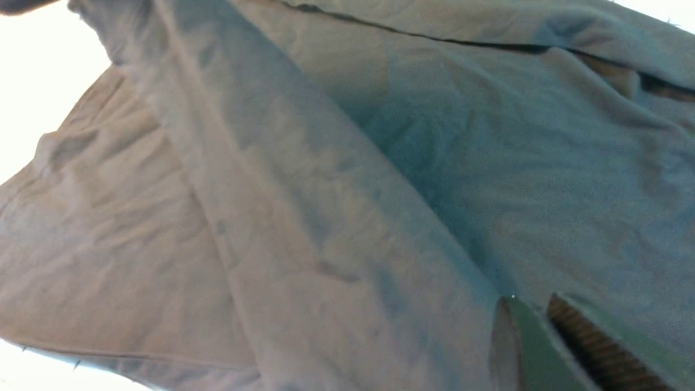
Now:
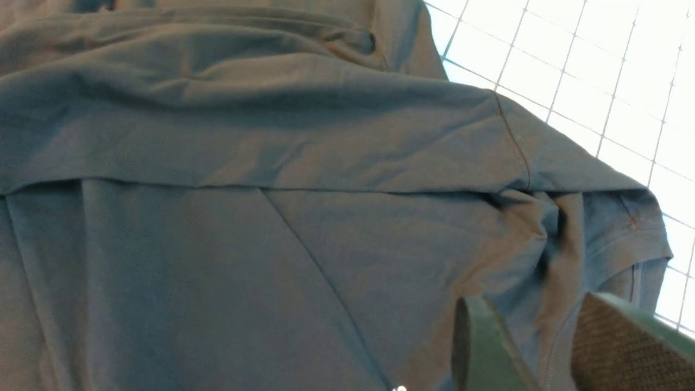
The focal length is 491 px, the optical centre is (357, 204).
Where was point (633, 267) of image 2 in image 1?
out of view
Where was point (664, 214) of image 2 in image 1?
out of view
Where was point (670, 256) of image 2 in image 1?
out of view
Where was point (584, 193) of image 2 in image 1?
out of view
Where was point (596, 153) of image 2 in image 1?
out of view
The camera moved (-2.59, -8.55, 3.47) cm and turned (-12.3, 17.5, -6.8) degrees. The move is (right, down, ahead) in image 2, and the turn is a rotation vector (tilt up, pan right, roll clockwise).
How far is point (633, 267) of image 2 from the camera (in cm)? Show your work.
Same point in image 1: out of view, so can't triangulate
Depth: about 36.2 cm
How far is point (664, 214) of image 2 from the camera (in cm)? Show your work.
Same point in image 1: out of view, so can't triangulate
Depth: about 38.7 cm
